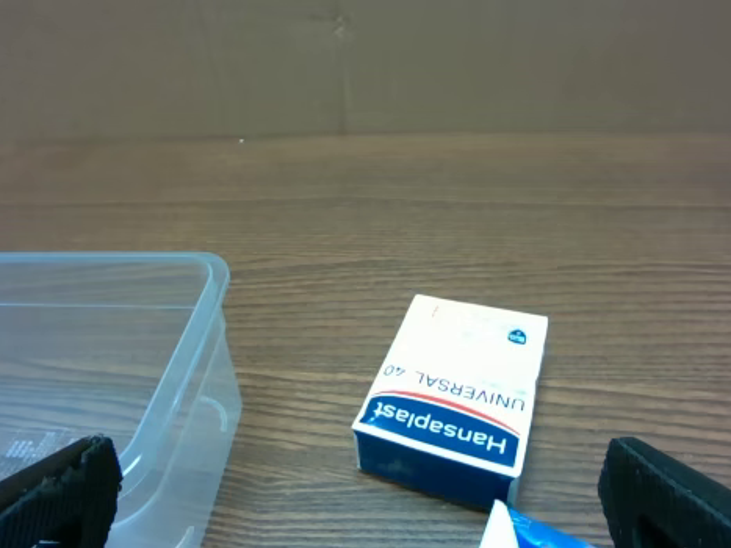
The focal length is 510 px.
Let me check the distance from the container at (28, 351) to the white Hansaplast box at (442, 425). Round it.
Just about 26 centimetres.

Any idea how wide the white Hansaplast box is? Round it.
Around 8 centimetres across.

Give the depth of the white Hansaplast box relative to the camera. Round it.
It's roughly 24 centimetres from the lens.

